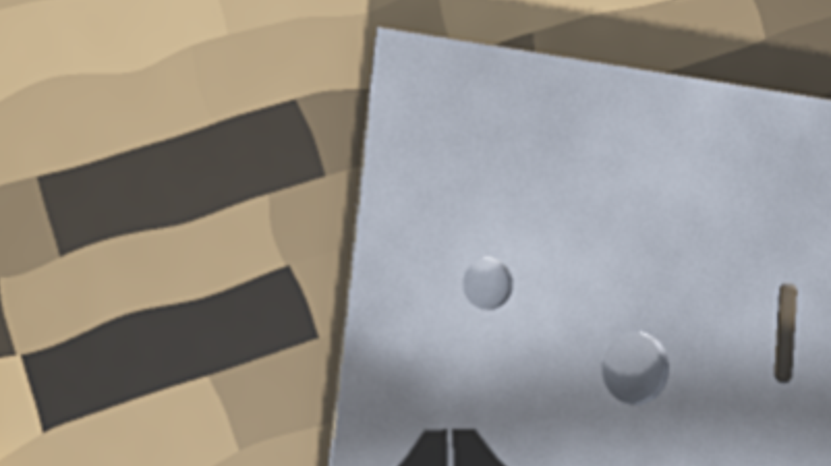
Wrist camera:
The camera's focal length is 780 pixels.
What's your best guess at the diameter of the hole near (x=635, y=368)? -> approximately 2 cm
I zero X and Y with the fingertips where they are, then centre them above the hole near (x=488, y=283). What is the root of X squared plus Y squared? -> approximately 4 cm
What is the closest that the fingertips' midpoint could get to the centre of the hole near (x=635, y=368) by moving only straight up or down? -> approximately 7 cm
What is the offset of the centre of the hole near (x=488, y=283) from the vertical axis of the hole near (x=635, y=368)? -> approximately 5 cm
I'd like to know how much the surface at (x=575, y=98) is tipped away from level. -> approximately 0 deg
